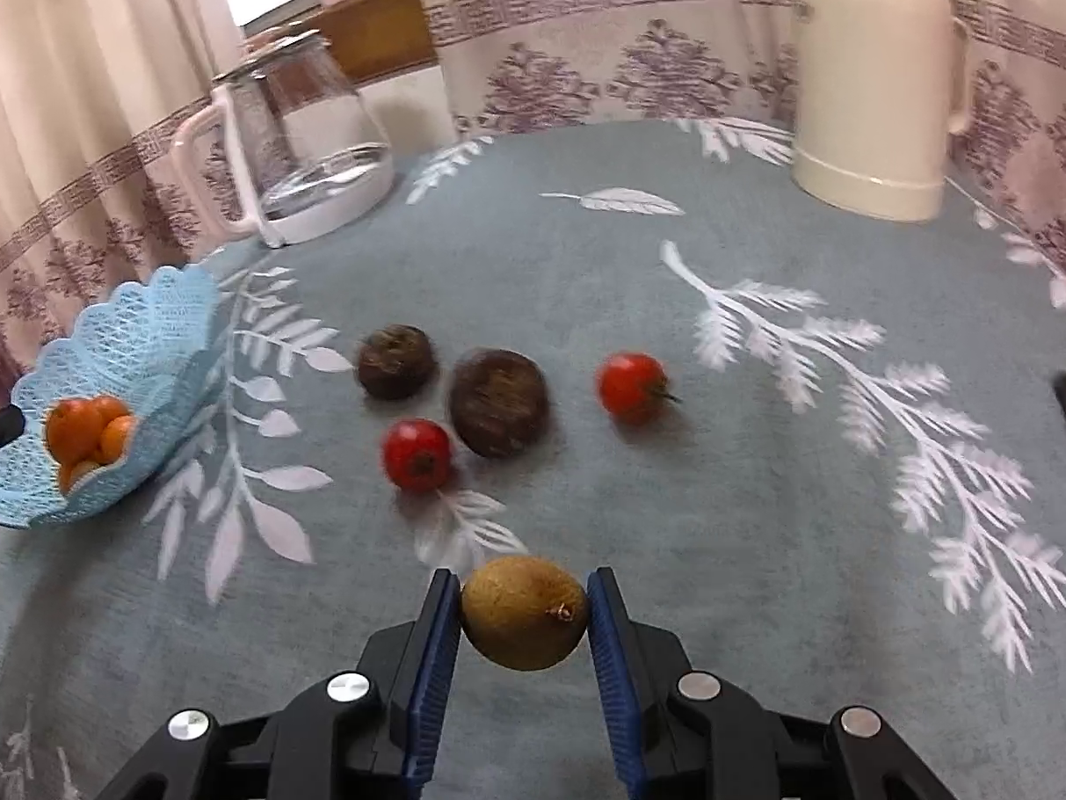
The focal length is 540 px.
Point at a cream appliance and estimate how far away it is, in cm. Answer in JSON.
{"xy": [858, 170], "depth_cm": 28.2}
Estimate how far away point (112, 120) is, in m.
0.518
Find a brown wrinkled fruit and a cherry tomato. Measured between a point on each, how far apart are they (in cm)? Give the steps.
Brown wrinkled fruit: pixel (496, 392), depth: about 20.7 cm
Cherry tomato: pixel (413, 447), depth: about 20.0 cm
Gap across the image: about 3.7 cm
Depth gap = 20.7 - 20.0 = 0.7 cm
Straight-line distance = sqrt(gap across the image^2 + depth gap^2) = sqrt(3.7^2 + 0.7^2) = 3.8 cm
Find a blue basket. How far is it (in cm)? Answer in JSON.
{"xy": [140, 348], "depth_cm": 33.4}
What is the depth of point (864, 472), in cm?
17.1
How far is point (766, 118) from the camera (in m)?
0.463
